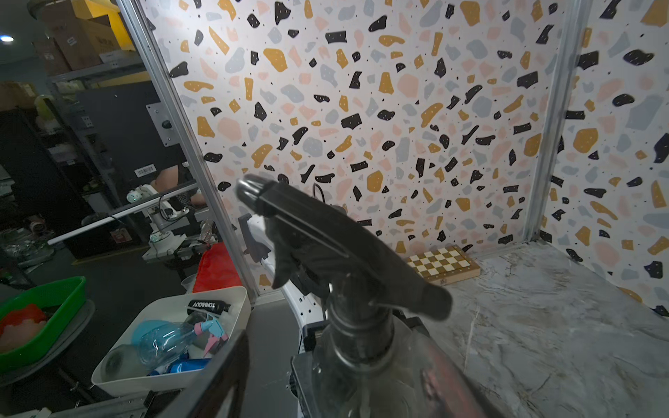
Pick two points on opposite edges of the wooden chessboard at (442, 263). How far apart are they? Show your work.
True size ≈ 11.9 cm
Edges: (439, 249), (448, 283)
Size in pixels = √((448 - 439)² + (283 - 249)²) = 35 px
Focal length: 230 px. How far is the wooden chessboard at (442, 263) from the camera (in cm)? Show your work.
Depth = focal length × true size / size in pixels = 230 × 11.9 / 35 = 78.2 cm
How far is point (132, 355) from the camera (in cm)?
64.3
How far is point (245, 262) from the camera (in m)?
0.771
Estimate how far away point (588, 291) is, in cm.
61.6
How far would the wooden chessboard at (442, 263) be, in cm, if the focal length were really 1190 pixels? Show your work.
Depth = focal length × true size / size in pixels = 1190 × 11.9 / 35 = 404.6 cm
